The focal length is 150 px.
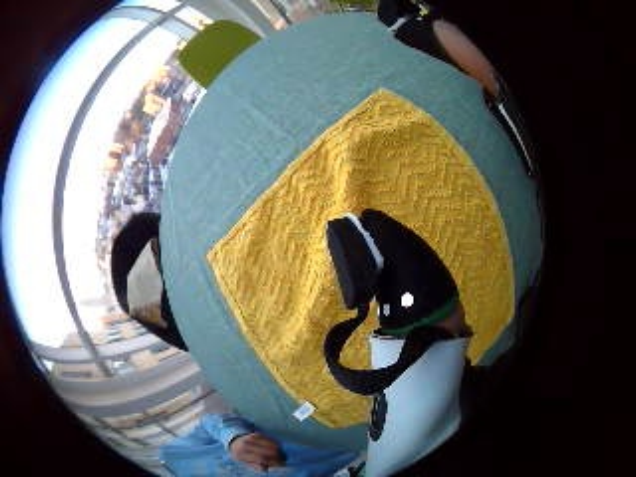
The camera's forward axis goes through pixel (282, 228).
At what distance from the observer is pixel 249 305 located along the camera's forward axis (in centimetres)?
14.3

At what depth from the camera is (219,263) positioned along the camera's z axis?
6.30 inches

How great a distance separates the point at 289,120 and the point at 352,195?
0.09 m

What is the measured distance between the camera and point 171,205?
215mm

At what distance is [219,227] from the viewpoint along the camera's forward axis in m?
0.16

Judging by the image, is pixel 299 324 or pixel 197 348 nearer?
pixel 299 324

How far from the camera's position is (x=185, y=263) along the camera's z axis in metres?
0.20

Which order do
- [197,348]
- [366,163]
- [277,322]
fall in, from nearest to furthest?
[366,163] < [277,322] < [197,348]

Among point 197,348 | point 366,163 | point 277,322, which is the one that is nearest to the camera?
point 366,163

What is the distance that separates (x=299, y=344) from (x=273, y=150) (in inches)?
7.00

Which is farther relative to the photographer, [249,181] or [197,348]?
[197,348]

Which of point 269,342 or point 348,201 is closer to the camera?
point 348,201

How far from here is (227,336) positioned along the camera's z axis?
0.544 ft

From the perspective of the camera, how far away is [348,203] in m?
0.10

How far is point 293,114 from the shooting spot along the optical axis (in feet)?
0.38

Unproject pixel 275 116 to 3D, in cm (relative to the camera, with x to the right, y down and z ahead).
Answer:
(-0.6, -10.4, 12.3)

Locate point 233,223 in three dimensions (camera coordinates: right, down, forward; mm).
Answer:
(-48, -5, 149)

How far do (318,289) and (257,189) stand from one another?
0.10 meters

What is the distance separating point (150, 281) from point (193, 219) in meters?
0.41

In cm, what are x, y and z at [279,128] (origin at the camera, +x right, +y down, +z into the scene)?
(-0.3, -8.9, 12.2)

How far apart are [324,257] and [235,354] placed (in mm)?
183

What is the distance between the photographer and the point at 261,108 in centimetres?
13.0

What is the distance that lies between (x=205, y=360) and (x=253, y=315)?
19.6 centimetres
